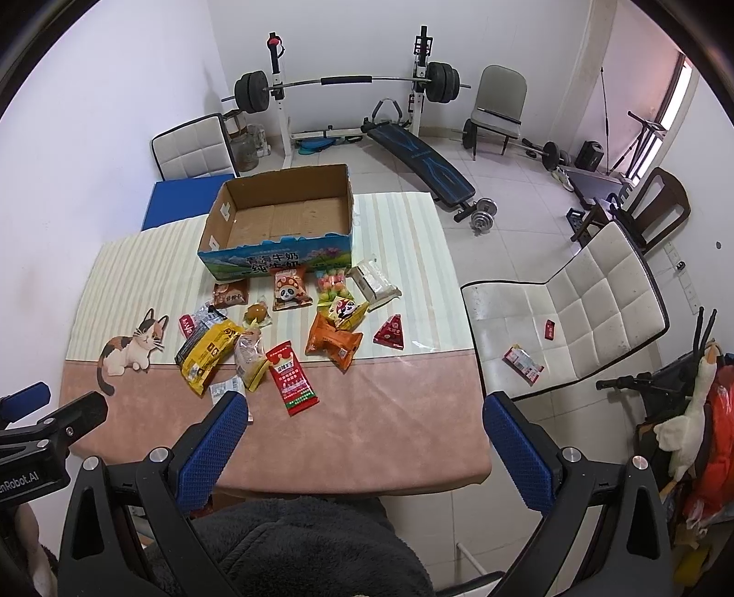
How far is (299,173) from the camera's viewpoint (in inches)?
25.93

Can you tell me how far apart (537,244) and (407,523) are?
1.755m

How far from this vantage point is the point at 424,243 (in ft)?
2.201

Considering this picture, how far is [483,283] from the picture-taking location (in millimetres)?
946

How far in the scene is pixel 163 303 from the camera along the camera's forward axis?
591 millimetres

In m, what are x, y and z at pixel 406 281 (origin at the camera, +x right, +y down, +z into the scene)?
(0.087, -0.036, 0.615)

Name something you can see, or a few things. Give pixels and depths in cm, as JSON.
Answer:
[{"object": "yellow bag", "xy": [208, 351], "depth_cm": 49.7}, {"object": "panda packet", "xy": [290, 289], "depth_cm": 57.3}, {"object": "empty cardboard box", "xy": [284, 215], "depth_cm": 71.1}, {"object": "orange packet", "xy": [334, 342], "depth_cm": 50.6}, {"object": "red packet", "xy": [291, 379], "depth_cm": 50.3}, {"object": "white chair", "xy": [584, 312], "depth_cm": 75.6}]

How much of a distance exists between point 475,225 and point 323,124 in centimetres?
147.7

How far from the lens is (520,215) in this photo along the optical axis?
5.700 feet

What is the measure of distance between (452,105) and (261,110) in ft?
5.042

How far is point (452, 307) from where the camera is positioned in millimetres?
586

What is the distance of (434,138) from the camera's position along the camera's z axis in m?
2.192

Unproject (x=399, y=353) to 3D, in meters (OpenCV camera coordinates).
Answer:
(0.062, 0.105, 0.537)

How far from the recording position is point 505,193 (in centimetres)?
184.7

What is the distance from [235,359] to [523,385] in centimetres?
80.5

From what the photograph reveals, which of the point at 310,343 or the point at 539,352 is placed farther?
the point at 539,352

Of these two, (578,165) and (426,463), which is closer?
(426,463)

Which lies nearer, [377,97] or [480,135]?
[377,97]
